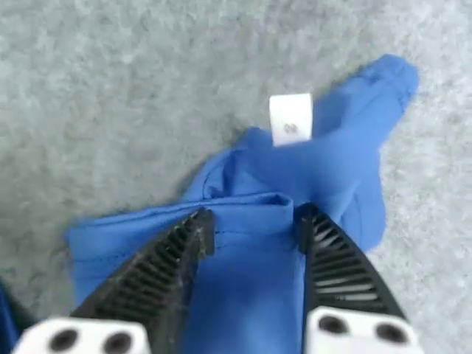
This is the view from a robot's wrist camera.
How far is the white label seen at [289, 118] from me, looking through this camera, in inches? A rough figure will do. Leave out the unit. 5
